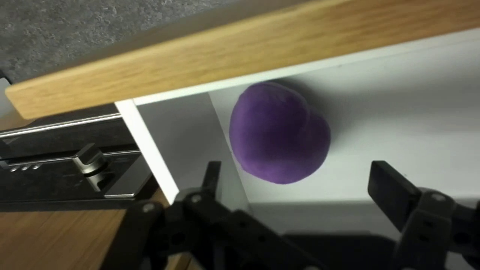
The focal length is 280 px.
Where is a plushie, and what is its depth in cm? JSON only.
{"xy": [279, 133], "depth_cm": 18.5}
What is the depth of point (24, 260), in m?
0.309
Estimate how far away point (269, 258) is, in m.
0.075
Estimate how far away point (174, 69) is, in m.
0.103
